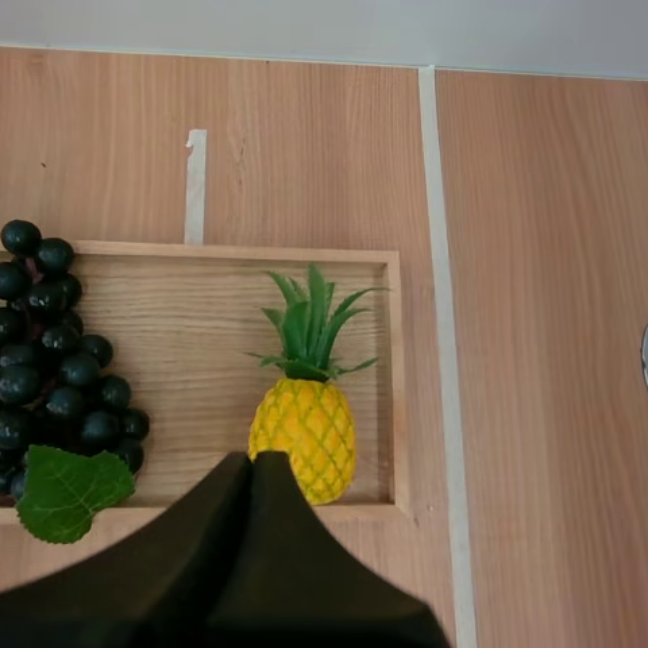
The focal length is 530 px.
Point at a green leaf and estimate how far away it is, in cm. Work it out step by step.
Location: (68, 486)
Endpoints: (25, 492), (119, 502)
Size in pixels = sqrt((119 - 25)**2 + (502 - 492)**2) = 95 px
Physical size ~ 4.7 cm
Depth = focal length * physical size / size in pixels = 530 * 4.7 / 95 = 26.2 cm
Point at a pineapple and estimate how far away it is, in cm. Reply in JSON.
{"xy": [303, 419], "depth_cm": 26.0}
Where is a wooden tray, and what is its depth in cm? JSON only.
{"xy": [176, 307], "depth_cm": 32.4}
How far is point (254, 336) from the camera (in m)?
0.324
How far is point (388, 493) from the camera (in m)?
0.312
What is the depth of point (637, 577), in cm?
32.4
